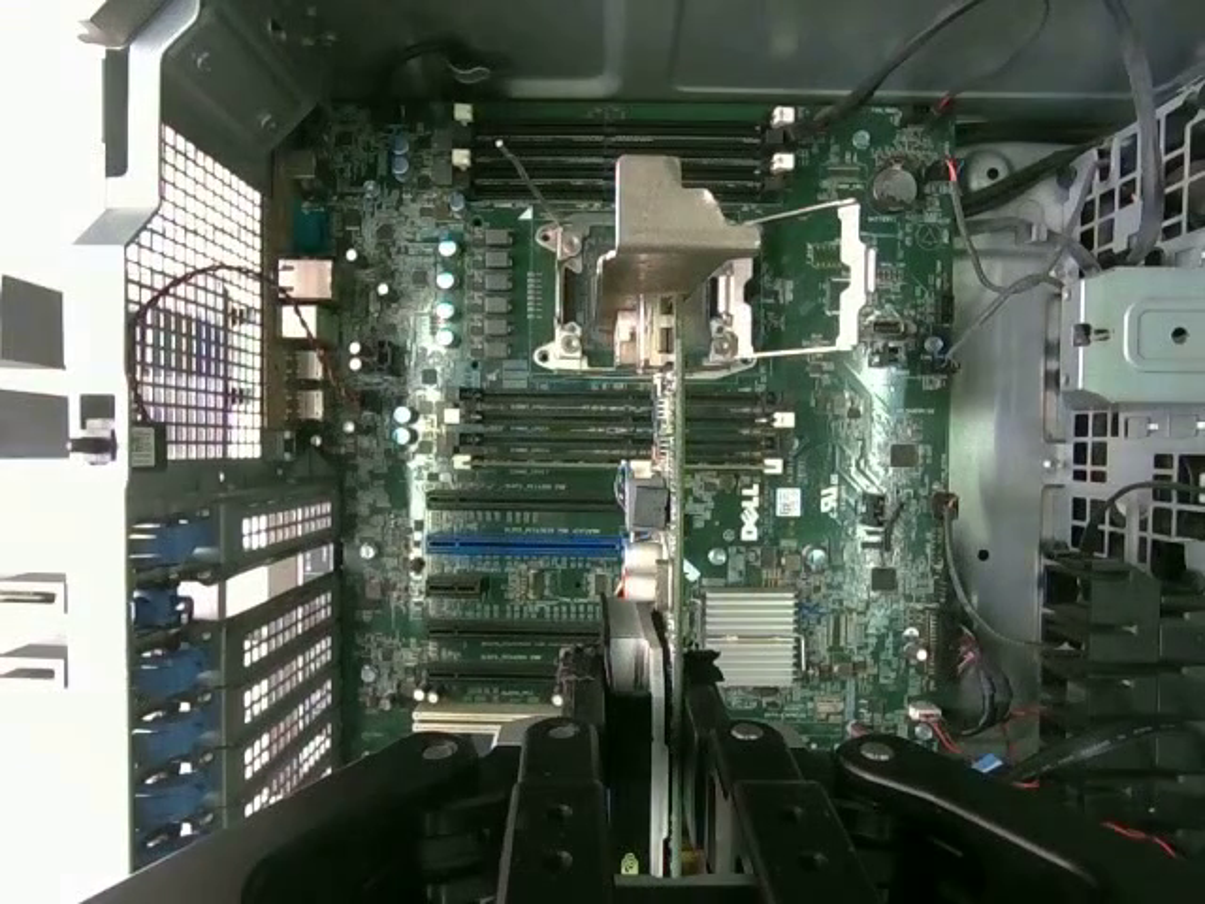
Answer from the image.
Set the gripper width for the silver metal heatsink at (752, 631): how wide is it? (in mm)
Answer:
42 mm
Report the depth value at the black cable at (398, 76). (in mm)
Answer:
319 mm
